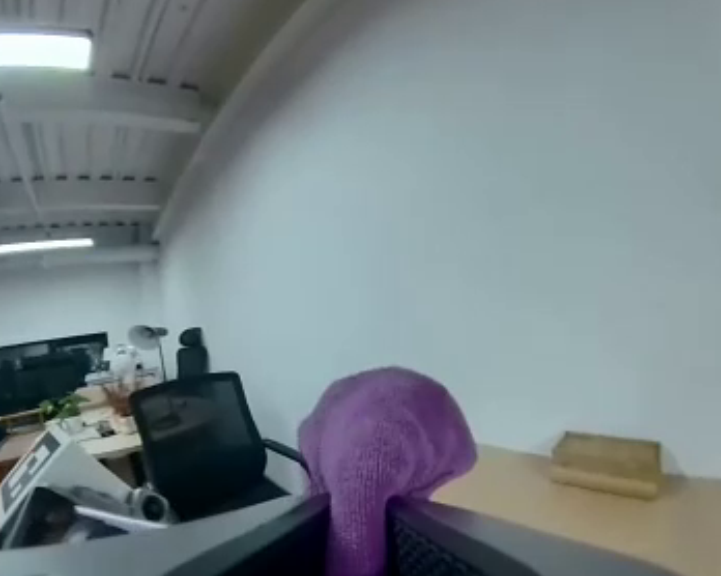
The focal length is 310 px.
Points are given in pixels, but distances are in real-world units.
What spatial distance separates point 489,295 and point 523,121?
0.437 m

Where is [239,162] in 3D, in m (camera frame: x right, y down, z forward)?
(-0.720, -0.768, 1.813)

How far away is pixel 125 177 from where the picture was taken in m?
2.945

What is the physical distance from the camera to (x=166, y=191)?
3161 mm

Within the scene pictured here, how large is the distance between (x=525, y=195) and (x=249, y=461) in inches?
50.82

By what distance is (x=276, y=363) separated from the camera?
5.192 feet

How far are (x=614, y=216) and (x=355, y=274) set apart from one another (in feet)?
2.615

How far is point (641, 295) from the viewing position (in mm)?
511

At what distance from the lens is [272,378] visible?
163.6 centimetres

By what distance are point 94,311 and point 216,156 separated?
3.135 m

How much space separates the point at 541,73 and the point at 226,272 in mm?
1920

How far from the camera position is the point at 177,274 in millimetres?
3054

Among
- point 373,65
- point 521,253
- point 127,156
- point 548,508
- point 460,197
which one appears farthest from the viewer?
point 127,156

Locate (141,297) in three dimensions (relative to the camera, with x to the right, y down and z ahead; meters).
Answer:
(-3.077, 0.039, 3.949)

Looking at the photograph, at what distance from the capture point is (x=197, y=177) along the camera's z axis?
239.6cm

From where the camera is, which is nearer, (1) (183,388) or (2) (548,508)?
(2) (548,508)

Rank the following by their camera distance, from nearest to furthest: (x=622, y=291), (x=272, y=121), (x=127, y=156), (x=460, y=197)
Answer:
(x=622, y=291) < (x=460, y=197) < (x=272, y=121) < (x=127, y=156)

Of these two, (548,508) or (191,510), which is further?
(191,510)

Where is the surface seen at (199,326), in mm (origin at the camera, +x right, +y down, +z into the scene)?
(-1378, 296, 2514)

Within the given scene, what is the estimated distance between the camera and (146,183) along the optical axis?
315.9 cm

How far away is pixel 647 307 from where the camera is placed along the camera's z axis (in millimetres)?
501

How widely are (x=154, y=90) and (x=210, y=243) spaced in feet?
3.849

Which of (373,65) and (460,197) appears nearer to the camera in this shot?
(460,197)
